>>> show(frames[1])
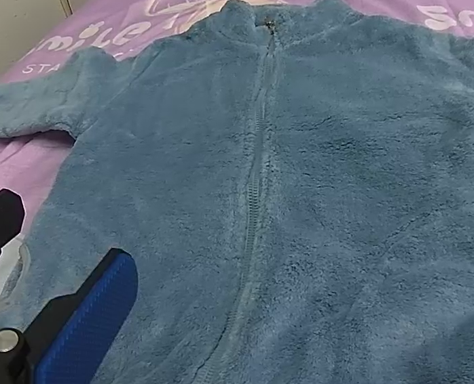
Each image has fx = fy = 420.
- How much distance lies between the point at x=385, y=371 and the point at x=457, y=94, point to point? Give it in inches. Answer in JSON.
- {"estimate_in": 9.2}
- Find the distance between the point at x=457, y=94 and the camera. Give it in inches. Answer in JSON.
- {"estimate_in": 11.7}
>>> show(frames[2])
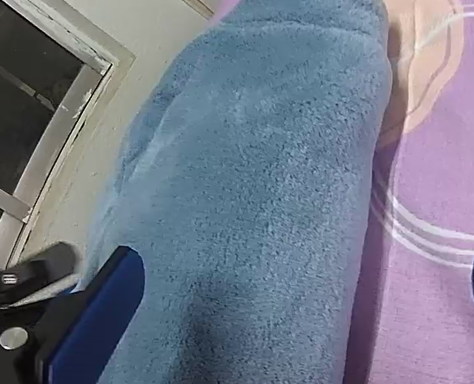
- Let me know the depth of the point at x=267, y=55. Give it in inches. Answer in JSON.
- {"estimate_in": 7.8}
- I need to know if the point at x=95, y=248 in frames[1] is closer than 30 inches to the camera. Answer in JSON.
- {"estimate": true}
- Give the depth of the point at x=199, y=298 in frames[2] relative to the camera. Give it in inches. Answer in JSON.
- {"estimate_in": 5.5}
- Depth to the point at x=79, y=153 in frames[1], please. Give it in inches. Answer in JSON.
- {"estimate_in": 13.7}
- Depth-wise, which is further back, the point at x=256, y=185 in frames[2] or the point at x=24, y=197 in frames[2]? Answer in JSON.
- {"estimate": "point at x=24, y=197 in frames[2]"}
